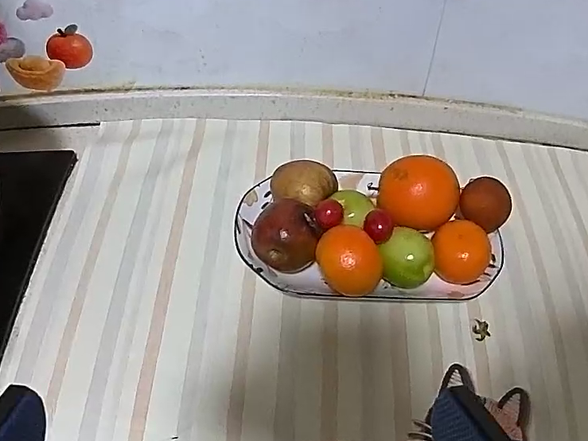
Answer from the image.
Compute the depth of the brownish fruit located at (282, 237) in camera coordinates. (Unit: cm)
42.5

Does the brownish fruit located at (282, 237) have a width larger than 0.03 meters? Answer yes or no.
Yes

